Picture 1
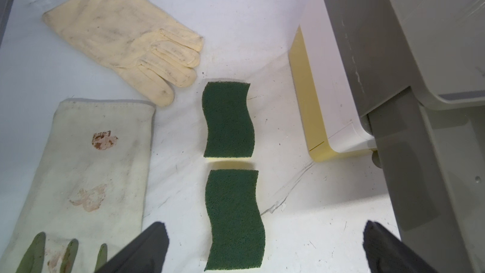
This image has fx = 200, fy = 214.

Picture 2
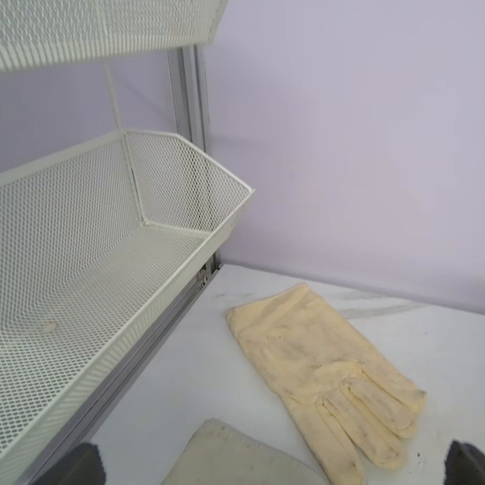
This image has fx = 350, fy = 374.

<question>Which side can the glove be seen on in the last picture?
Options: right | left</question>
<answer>right</answer>
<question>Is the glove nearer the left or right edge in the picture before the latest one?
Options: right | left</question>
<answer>left</answer>
